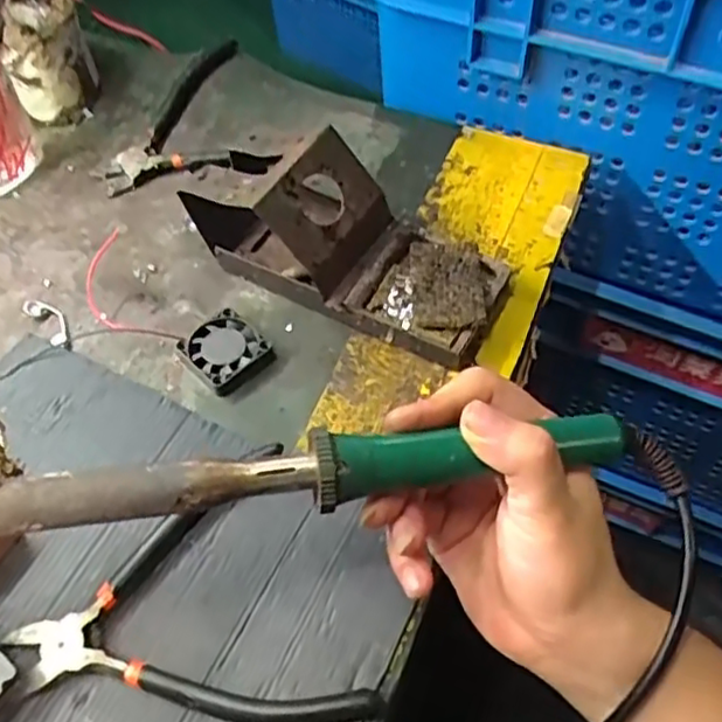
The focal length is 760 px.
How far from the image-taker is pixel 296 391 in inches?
16.17

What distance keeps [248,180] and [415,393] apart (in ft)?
0.470

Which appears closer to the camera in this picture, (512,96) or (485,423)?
(485,423)

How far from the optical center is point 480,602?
330 millimetres

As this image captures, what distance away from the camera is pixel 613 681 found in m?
0.304

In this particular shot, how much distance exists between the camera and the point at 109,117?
55.0cm

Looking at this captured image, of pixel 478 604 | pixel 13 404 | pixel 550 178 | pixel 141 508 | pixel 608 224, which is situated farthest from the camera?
pixel 608 224

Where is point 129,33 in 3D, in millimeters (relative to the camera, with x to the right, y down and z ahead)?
(-179, -252, 583)

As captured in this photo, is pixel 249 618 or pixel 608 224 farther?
pixel 608 224

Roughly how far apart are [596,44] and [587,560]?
32.4 centimetres

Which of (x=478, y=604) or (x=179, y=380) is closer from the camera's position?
(x=478, y=604)

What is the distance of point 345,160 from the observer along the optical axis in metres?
0.405

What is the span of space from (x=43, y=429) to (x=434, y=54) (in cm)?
35.3

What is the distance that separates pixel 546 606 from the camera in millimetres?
293

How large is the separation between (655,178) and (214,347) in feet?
1.074

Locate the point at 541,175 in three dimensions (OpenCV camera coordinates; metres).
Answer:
(0.119, -0.122, 0.498)

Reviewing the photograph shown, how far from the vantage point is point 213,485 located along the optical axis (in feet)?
0.905

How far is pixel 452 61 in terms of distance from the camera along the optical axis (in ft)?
1.707

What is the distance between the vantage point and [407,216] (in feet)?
1.557

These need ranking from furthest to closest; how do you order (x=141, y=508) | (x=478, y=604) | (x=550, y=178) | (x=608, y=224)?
(x=608, y=224), (x=550, y=178), (x=478, y=604), (x=141, y=508)

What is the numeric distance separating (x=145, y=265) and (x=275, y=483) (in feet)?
0.757

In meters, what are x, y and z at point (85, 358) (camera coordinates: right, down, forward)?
(-0.153, -0.002, 0.422)

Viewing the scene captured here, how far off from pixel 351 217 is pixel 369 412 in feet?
0.347
